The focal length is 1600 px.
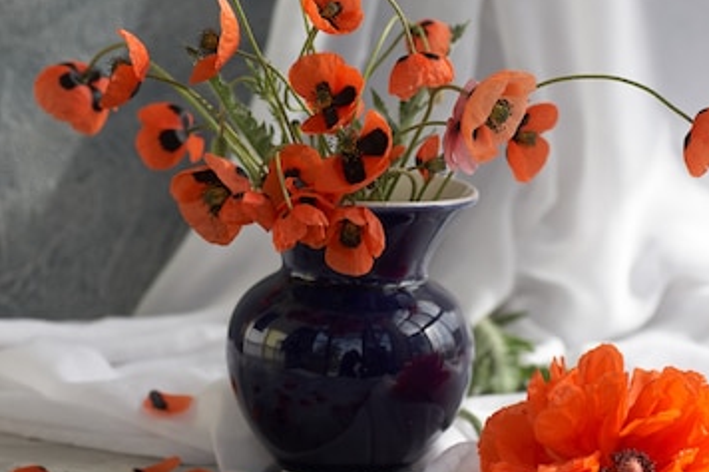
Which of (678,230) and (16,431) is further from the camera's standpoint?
(678,230)

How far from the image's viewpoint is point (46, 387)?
1.51m

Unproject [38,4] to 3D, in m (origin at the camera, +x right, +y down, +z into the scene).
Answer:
(-0.35, -0.25, 1.76)

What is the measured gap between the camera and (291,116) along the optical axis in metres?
1.68

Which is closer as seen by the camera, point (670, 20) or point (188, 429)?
point (188, 429)

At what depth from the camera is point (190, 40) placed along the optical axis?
1.81 metres

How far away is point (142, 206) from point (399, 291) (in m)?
0.61

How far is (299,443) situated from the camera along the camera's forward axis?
129 centimetres

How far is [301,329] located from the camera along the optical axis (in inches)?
49.7

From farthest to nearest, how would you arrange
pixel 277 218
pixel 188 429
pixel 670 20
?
1. pixel 670 20
2. pixel 188 429
3. pixel 277 218

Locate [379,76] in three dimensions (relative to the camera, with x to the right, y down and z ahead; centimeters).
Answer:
(3, -18, 177)

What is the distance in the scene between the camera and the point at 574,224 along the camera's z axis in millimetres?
1782

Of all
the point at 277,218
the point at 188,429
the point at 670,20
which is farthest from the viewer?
the point at 670,20

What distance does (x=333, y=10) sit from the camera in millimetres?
1189

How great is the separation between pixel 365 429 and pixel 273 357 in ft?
0.30

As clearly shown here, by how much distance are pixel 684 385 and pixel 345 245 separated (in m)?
0.26

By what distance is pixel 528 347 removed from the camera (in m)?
1.69

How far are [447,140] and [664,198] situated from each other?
71 cm

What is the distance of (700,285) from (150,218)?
627mm

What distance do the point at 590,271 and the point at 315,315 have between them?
1.91 ft

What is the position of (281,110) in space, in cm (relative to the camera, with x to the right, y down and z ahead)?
(-6, -10, 125)

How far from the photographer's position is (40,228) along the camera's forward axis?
180 cm

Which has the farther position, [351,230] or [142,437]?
[142,437]
